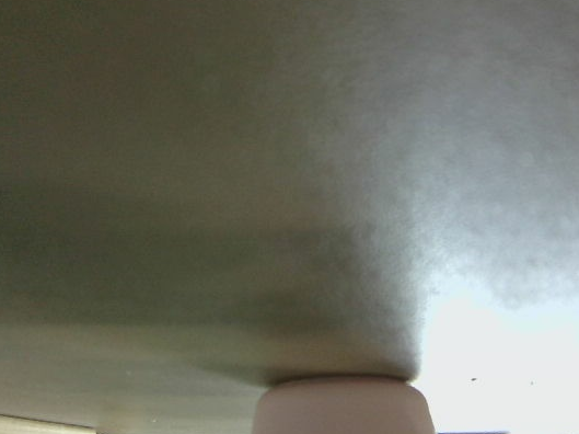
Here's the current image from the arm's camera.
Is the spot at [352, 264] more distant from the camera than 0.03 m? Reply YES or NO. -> YES
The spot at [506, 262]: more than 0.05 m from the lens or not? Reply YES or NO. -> YES
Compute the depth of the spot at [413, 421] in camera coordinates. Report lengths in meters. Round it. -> 0.15 m
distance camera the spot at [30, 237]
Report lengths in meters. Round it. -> 0.06 m
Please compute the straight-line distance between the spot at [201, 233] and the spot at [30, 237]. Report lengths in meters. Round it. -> 0.02 m
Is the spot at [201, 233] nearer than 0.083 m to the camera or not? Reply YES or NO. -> YES
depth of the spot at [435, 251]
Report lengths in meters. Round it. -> 0.07 m
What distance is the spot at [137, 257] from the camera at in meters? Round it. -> 0.07 m
